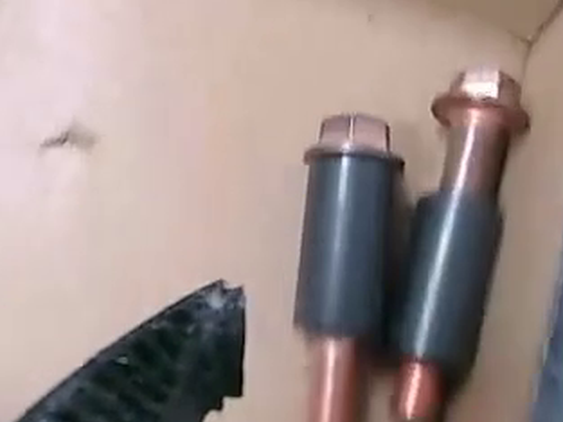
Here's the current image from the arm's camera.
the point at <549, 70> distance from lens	164 millimeters
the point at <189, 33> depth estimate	183 millimeters
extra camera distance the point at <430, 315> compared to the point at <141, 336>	39 millimeters
